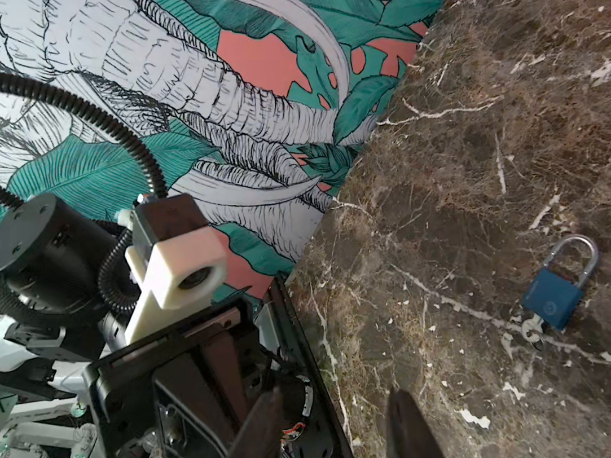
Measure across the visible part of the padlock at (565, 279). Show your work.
Physical span ≈ 3.8 cm
Edge pixels: (543, 265), (582, 289)
Span in pixels = √((582 - 543)² + (289 - 265)²) = 46 px
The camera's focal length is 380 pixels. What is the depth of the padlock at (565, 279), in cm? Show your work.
Distance from the camera = focal length · physical span / span in pixels = 380 · 3.8 / 46 = 31.4 cm
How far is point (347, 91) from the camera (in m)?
0.764
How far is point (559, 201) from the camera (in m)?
0.354
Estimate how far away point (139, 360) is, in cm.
21.0
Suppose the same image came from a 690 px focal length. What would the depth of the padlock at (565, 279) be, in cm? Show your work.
Distance from the camera = focal length · physical span / span in pixels = 690 · 3.8 / 46 = 57.0 cm
